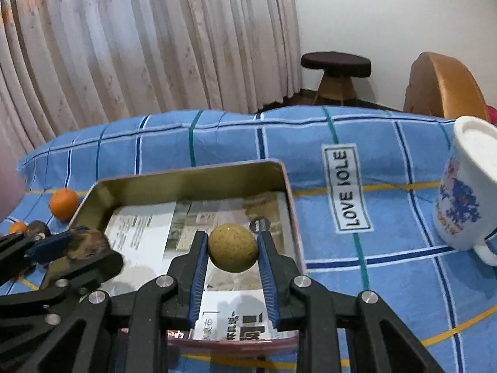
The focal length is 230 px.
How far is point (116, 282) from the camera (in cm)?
17.3
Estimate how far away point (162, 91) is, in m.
1.185
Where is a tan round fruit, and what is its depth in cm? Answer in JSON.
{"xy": [233, 247], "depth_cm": 10.7}
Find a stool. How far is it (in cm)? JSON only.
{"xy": [336, 67], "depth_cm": 145.9}
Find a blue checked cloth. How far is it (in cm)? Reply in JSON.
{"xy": [376, 276], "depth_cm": 13.9}
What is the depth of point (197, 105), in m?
1.340
